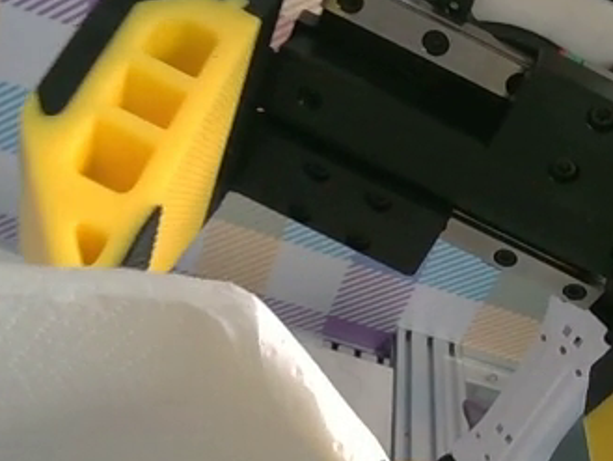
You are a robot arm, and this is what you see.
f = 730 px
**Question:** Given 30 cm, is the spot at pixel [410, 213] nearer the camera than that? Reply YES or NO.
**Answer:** YES

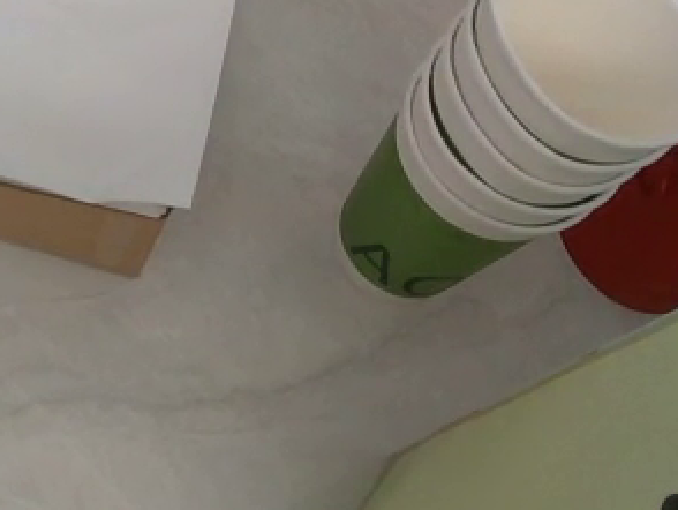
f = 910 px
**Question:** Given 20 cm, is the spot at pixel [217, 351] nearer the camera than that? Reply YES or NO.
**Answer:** NO

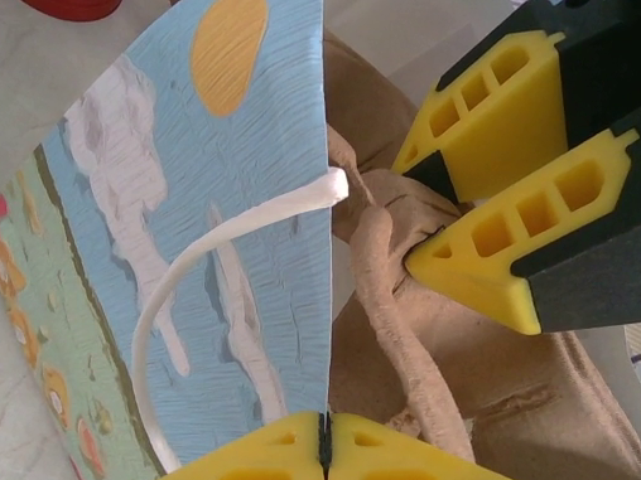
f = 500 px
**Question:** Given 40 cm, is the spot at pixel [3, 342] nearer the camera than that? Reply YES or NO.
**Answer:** YES

